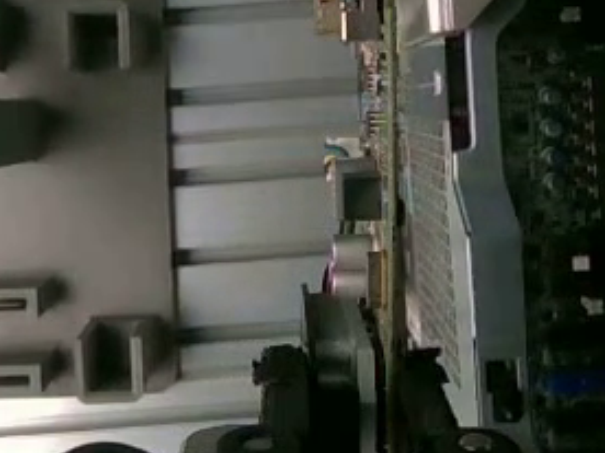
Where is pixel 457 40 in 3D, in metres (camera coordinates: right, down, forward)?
(0.050, -0.060, 0.272)

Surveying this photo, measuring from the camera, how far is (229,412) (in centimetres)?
44.6

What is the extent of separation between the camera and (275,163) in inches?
16.84

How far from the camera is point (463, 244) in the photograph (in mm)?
270

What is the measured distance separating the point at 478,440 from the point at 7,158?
0.301 meters

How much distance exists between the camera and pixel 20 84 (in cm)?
41.7

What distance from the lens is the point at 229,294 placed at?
437 mm

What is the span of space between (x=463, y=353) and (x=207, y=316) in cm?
18.2

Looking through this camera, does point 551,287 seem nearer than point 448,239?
No

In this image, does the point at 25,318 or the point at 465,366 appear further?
the point at 25,318

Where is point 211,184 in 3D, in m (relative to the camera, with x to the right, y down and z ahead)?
(-0.045, -0.021, 0.430)

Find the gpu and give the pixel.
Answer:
(375, 136)

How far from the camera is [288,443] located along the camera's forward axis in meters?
0.113

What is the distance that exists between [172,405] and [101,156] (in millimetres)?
130

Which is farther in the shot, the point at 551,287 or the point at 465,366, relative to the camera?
the point at 551,287

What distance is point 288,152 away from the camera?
42.7cm

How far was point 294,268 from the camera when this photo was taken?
17.13 inches

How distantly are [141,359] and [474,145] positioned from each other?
0.642 feet
